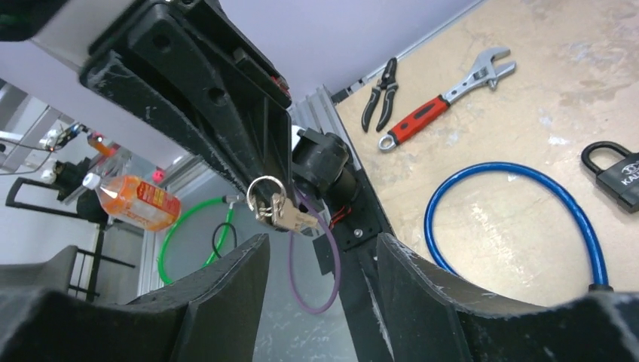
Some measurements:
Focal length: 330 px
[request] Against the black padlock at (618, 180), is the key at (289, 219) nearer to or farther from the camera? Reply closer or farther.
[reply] closer
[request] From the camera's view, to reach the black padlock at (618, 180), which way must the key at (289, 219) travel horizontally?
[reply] right
